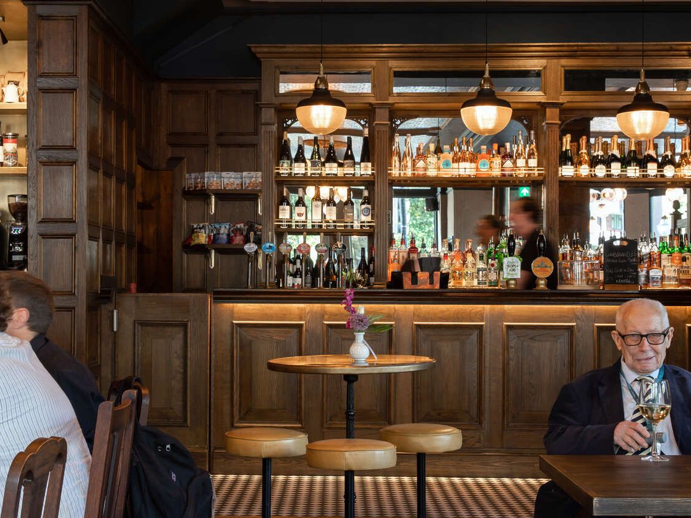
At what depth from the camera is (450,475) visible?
6532 millimetres

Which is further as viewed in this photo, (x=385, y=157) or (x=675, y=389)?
(x=385, y=157)

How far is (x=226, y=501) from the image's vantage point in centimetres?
568

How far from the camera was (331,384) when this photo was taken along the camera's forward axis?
669 cm

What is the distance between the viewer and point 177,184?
867 centimetres

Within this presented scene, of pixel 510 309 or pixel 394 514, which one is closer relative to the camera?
pixel 394 514

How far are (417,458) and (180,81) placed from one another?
4797 mm

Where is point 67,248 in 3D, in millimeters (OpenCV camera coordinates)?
(-1688, -65, 6041)

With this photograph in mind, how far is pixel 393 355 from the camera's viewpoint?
5.94 m

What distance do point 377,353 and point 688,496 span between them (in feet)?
14.6

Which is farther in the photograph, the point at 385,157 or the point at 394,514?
the point at 385,157

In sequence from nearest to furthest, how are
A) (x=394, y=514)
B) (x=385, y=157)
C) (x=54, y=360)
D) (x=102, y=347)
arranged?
(x=54, y=360) → (x=394, y=514) → (x=102, y=347) → (x=385, y=157)

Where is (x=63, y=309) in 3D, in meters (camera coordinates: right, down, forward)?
(-1.71, 0.31, 6.06)

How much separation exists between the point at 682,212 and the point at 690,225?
0.43 feet

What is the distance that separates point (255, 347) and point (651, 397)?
13.3ft

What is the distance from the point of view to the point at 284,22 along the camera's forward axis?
855cm

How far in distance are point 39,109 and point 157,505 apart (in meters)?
3.60

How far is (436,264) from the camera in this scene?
7.25 meters

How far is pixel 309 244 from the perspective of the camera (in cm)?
840

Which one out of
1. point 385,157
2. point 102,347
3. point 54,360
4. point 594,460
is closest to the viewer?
point 594,460

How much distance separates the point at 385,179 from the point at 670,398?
512 cm

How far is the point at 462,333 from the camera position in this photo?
6590 mm

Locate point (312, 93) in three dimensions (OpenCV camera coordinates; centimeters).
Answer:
(-25, -122, 734)
